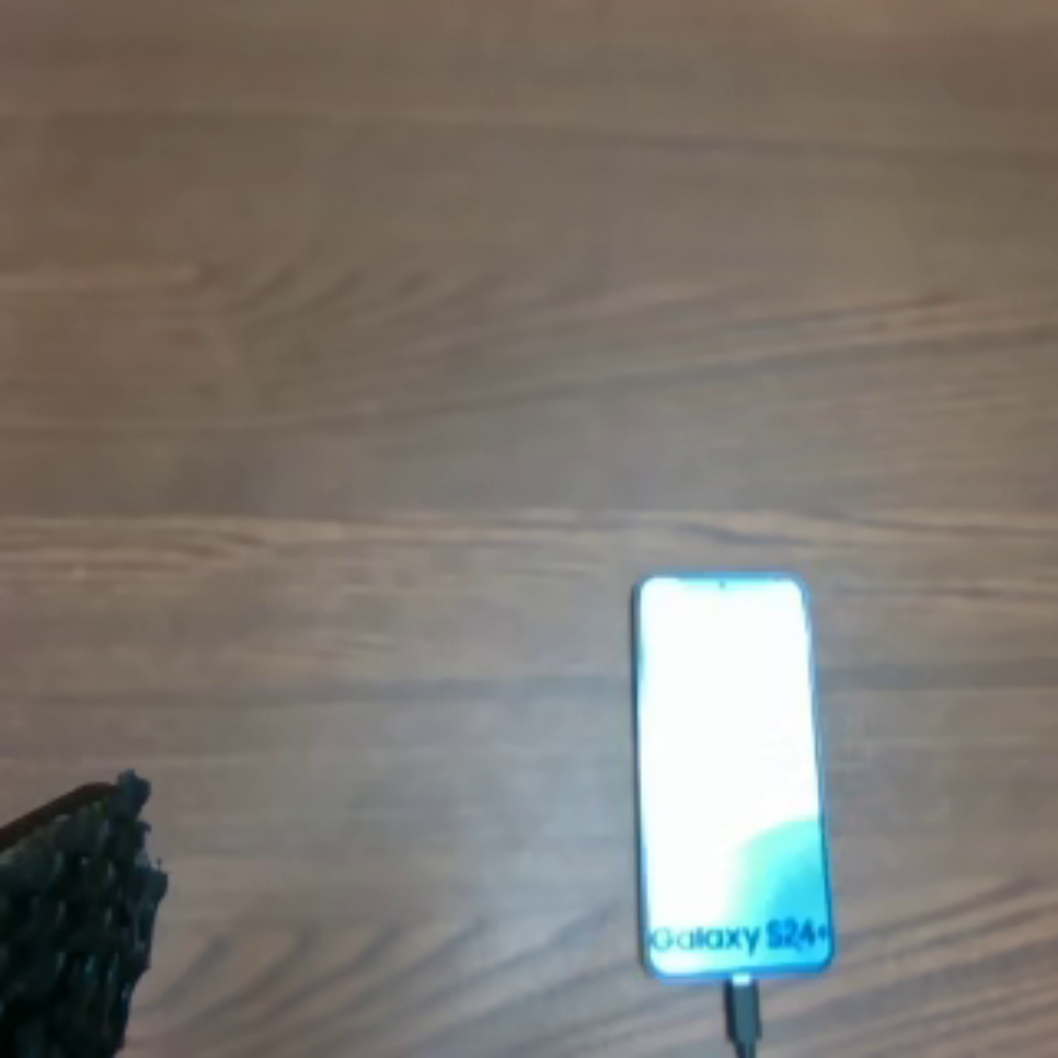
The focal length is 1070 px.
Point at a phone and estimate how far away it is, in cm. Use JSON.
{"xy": [737, 892], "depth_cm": 41.8}
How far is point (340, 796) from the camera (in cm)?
41.2
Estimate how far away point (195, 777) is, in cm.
40.5
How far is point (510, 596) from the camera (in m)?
0.453
